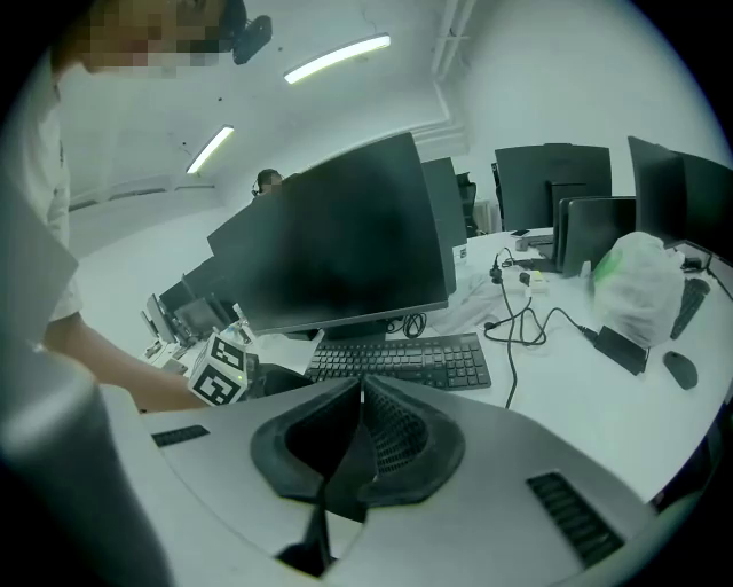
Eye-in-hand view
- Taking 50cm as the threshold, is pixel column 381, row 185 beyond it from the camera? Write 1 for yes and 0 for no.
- 0
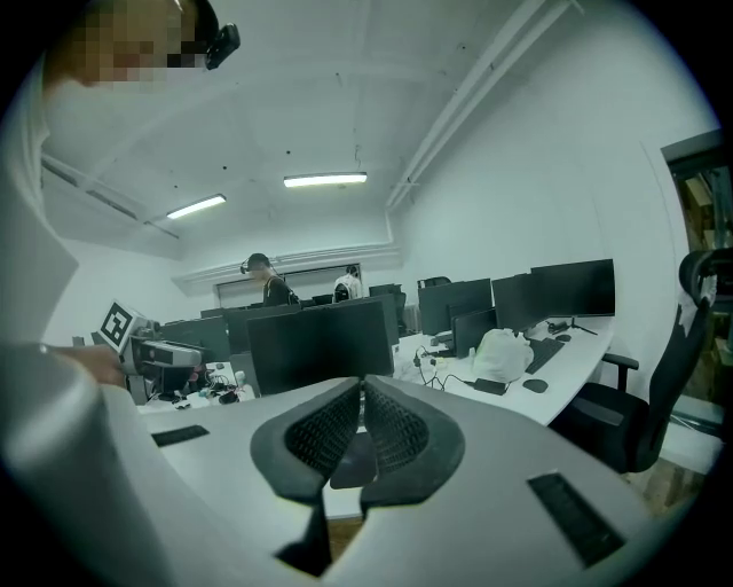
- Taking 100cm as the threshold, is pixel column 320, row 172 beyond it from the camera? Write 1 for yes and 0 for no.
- 1
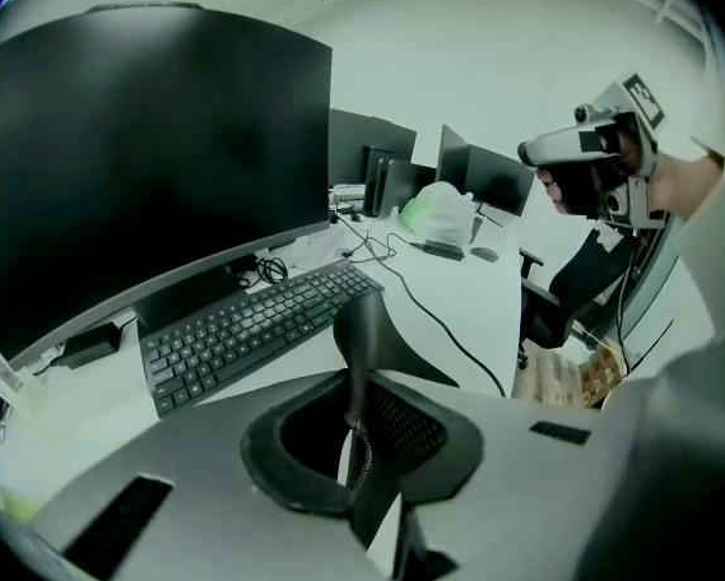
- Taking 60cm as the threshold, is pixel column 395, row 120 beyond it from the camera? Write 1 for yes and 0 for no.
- 1
